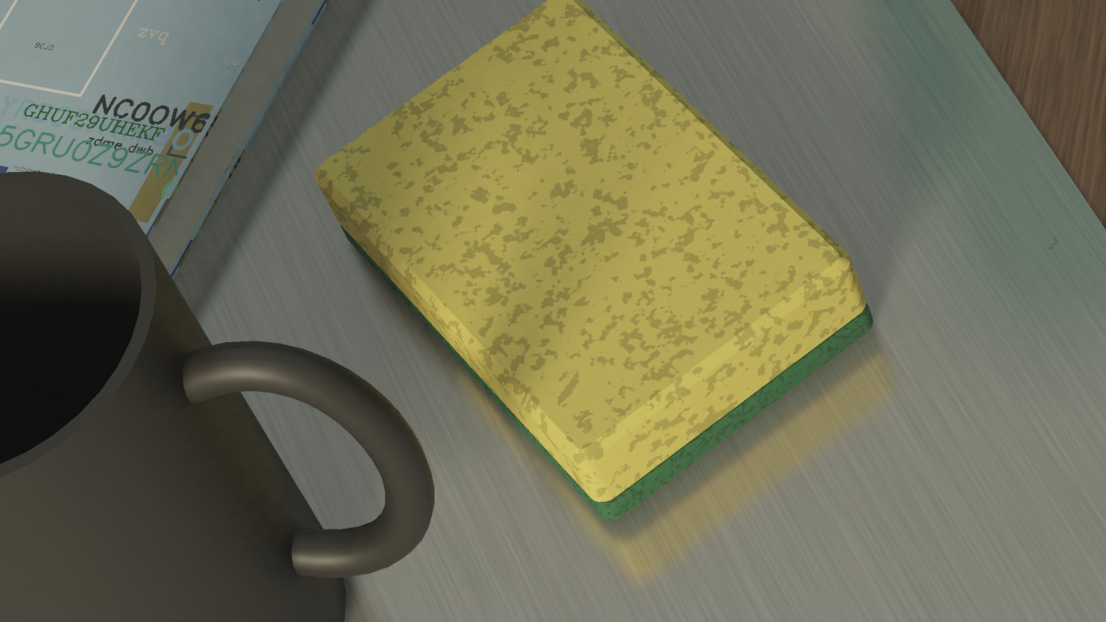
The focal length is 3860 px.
camera depth of the sponge seen at [594, 253]: 825 millimeters
depth at the mug seen at [162, 440]: 740 millimeters
the spot at [88, 294] distance to camera: 790 millimeters
the spot at [638, 325] camera distance: 811 millimeters
the spot at [1005, 156] depth from viewpoint: 842 millimeters
range to the spot at [860, 297]: 815 millimeters
the spot at [352, 357] distance to camera: 861 millimeters
the spot at [69, 333] distance from lens: 802 millimeters
